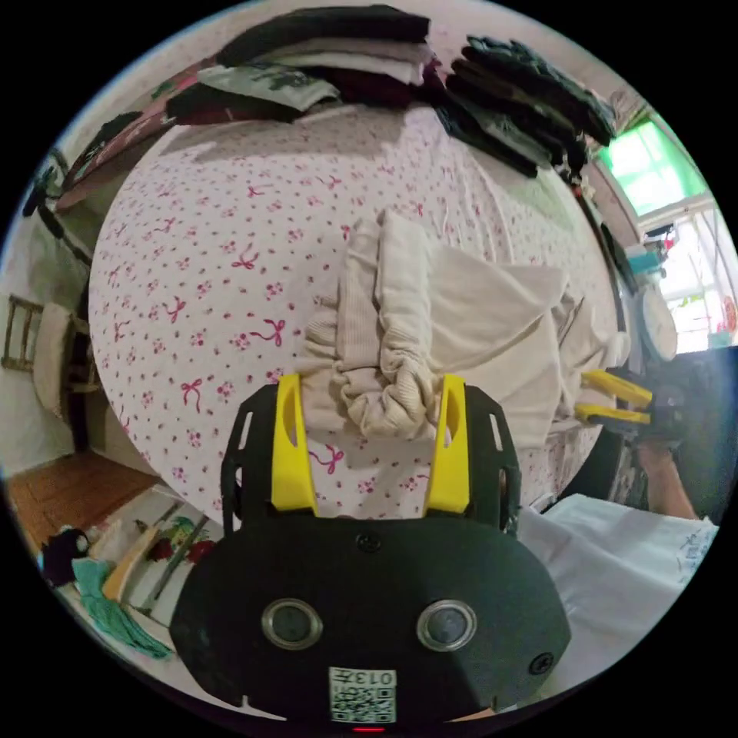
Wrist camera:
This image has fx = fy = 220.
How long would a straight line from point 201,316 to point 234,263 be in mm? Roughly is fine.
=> 62 millimeters
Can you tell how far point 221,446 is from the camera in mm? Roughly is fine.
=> 164 millimeters
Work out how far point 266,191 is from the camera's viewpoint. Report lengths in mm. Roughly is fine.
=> 181 millimeters
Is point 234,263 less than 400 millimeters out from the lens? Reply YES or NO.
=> YES
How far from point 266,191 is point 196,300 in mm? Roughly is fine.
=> 151 millimeters
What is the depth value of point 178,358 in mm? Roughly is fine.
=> 157 millimeters
